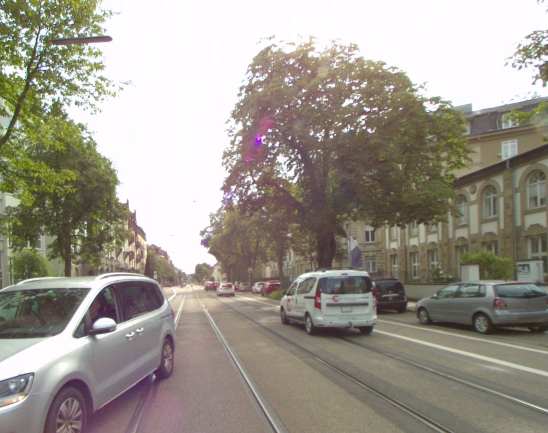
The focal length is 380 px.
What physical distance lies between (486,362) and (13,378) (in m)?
8.49

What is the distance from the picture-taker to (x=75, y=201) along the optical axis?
77.2ft

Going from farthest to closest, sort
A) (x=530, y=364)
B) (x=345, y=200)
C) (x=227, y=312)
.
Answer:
(x=345, y=200) > (x=227, y=312) > (x=530, y=364)

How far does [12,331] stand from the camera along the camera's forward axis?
13.6 feet

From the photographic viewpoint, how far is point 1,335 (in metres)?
3.94

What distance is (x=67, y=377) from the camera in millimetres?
2841

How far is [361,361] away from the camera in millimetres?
7809

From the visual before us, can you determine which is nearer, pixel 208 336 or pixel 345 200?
pixel 208 336

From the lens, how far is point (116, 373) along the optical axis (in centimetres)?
373

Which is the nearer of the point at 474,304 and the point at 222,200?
the point at 474,304

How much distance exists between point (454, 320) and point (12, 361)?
40.5ft

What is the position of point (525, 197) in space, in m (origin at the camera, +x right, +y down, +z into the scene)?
(13.29, -0.66, 25.61)

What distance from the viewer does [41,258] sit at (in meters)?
26.2

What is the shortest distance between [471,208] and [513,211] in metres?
3.43

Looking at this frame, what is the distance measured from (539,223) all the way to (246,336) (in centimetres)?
2006

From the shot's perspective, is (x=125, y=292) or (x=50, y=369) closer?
(x=50, y=369)

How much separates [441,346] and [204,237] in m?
63.2

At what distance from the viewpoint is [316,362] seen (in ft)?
25.2

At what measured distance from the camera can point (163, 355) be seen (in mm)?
5521

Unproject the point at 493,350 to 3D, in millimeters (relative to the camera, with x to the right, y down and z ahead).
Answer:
(4815, 3127, 9691)

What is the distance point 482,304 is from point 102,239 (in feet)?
73.8

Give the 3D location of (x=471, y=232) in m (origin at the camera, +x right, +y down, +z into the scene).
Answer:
(12.42, 1.38, 29.26)

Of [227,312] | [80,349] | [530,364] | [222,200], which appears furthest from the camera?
[222,200]
